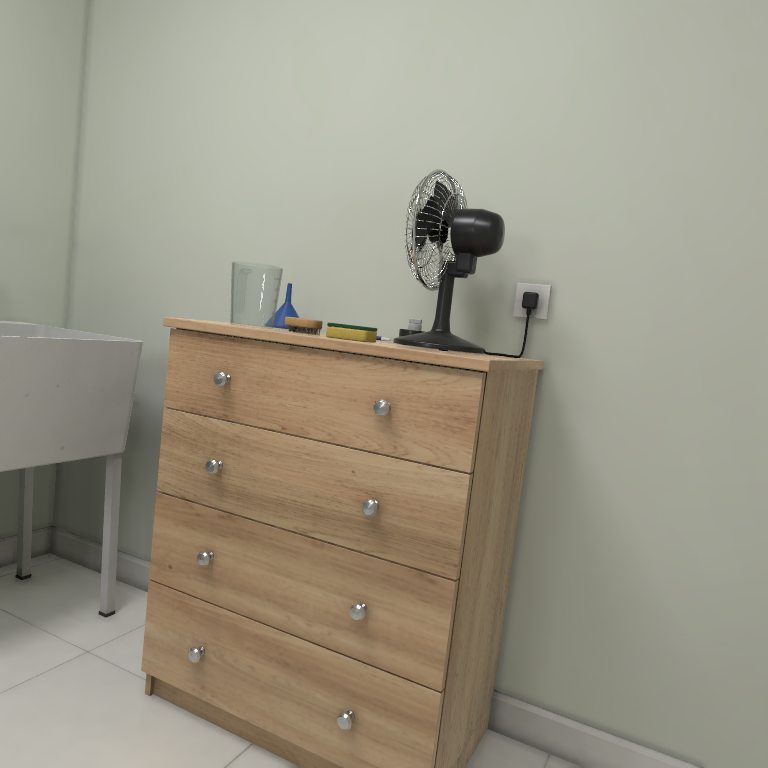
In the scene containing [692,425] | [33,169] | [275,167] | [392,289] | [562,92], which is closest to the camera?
[692,425]

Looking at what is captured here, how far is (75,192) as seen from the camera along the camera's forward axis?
7.378 ft

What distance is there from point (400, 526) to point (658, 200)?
3.013 feet

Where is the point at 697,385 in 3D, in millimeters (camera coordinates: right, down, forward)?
(689, 3, 1376)

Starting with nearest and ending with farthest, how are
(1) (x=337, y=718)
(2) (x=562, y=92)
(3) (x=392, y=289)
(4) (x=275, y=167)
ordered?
1. (1) (x=337, y=718)
2. (2) (x=562, y=92)
3. (3) (x=392, y=289)
4. (4) (x=275, y=167)

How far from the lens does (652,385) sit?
55.76 inches

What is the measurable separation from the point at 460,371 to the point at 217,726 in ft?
3.44

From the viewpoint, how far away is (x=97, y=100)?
2.19 meters

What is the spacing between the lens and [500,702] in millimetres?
1583

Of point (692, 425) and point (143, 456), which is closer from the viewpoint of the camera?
point (692, 425)

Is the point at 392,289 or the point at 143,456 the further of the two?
the point at 143,456

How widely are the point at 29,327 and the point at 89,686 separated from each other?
1.13m

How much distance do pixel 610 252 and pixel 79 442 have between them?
57.98 inches

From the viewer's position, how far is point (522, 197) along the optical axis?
1535 mm

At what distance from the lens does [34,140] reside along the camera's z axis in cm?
209.0

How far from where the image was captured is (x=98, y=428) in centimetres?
178.1

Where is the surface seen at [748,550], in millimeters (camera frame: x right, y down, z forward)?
(781, 357, 1341)

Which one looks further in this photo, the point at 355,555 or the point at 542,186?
the point at 542,186

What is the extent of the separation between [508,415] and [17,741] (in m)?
1.28

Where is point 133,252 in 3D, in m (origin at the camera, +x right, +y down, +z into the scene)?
(-0.853, -0.448, 2.131)

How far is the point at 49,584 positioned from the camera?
210.3 centimetres

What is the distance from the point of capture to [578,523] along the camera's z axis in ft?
4.92

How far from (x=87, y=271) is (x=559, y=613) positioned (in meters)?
1.91
